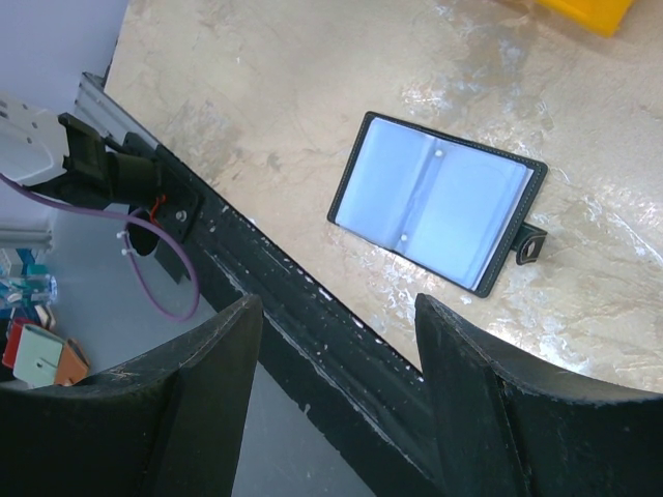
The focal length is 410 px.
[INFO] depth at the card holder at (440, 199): 0.313m
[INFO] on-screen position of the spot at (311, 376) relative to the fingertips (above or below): Below
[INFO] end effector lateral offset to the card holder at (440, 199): Right 0.079m
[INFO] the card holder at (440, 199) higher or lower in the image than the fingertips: Higher
